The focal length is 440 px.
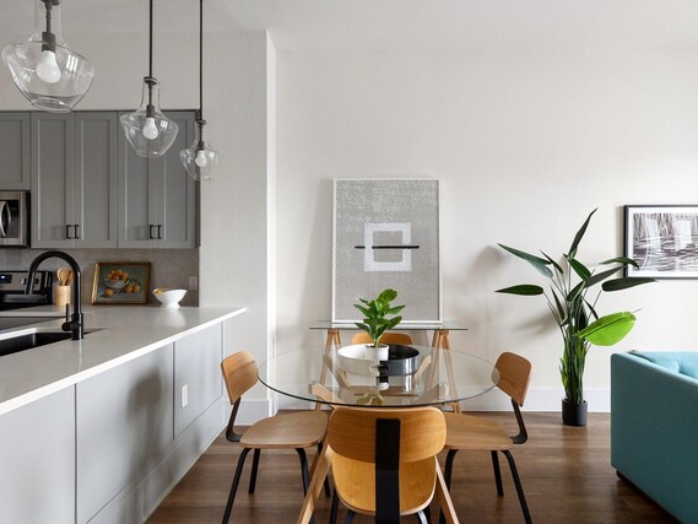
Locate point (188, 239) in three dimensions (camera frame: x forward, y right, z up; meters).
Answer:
(3.54, -1.30, 0.18)

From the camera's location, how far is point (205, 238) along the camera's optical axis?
3.52 m

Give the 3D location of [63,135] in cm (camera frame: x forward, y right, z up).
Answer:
(355, -230, 102)

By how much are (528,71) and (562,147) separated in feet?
2.43

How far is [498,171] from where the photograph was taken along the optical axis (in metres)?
3.84

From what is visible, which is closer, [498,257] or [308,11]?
[308,11]

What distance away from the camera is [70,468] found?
1707 mm

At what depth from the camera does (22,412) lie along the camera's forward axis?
1471 mm

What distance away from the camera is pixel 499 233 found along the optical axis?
151 inches

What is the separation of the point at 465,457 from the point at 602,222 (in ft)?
7.80

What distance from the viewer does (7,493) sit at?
1407 millimetres

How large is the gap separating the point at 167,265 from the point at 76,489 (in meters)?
2.34

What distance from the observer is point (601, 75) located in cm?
380

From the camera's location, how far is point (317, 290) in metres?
3.87

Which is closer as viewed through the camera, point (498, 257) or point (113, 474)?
point (113, 474)

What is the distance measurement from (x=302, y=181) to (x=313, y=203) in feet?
0.73

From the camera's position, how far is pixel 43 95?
1516mm

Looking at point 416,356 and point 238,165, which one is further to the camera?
point 238,165

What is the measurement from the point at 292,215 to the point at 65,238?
6.00ft

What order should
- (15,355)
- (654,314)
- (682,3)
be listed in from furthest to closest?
(654,314) → (682,3) → (15,355)

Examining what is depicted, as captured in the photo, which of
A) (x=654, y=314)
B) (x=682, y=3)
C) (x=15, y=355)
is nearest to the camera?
(x=15, y=355)

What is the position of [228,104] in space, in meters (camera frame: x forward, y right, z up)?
(3.53, -0.97, 1.27)

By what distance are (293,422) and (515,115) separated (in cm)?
317
